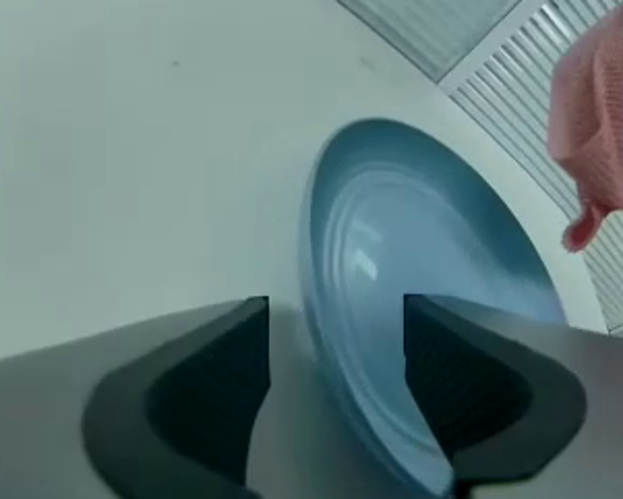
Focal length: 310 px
Q1. Camera-to-pixel (392, 36) range?
A1. 43.8 cm from the camera.

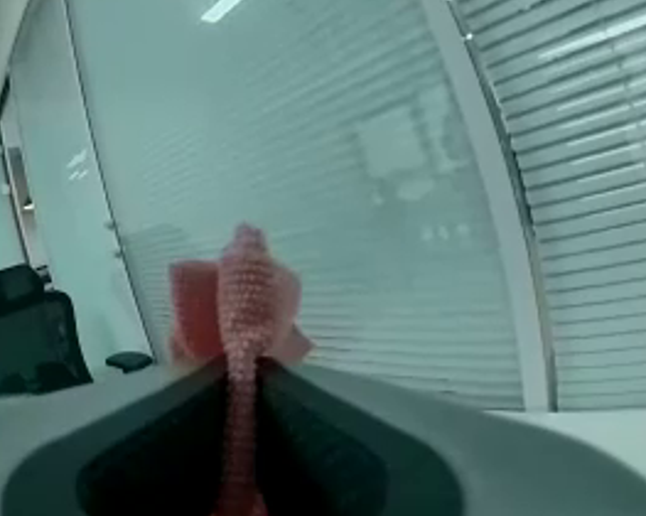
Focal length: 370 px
Q2. Camera-to-pixel (251, 396) range?
A2. 10.7 cm from the camera.

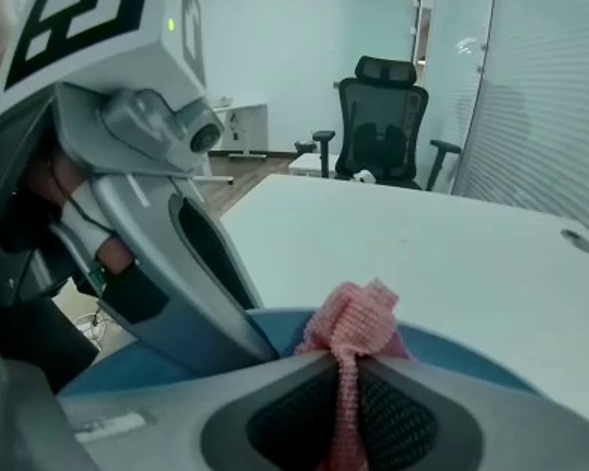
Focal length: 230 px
Q3. Camera-to-cloth at (350, 327) range?
A3. 10.1 cm from the camera.

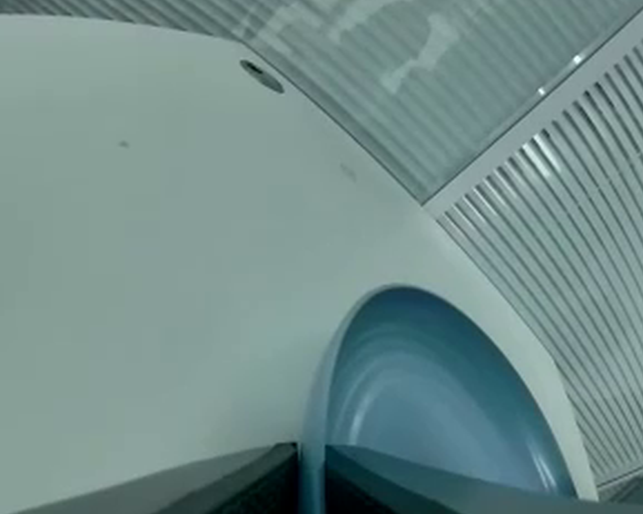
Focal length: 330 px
Q4. Camera-to-pixel (492, 45) range?
A4. 43.3 cm from the camera.

